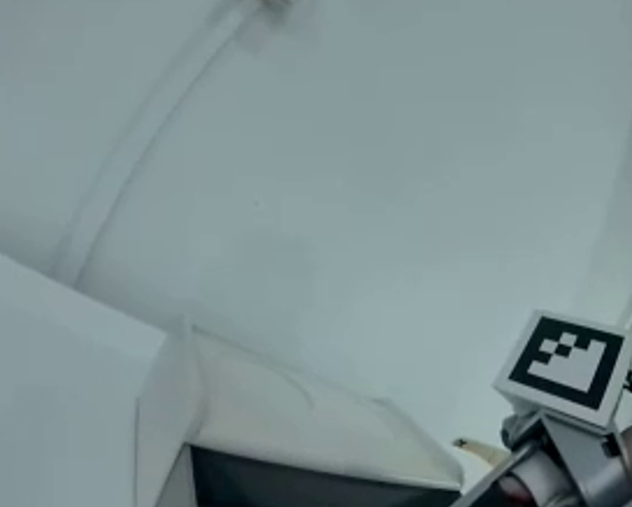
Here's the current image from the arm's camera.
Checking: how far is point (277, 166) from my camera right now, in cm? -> approximately 54.9 centimetres
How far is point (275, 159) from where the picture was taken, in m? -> approximately 0.545 metres
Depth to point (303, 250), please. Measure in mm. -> approximately 592 millimetres
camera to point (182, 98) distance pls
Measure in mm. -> approximately 479 millimetres
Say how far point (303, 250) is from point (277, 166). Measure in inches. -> approximately 5.4 inches
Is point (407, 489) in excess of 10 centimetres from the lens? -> yes
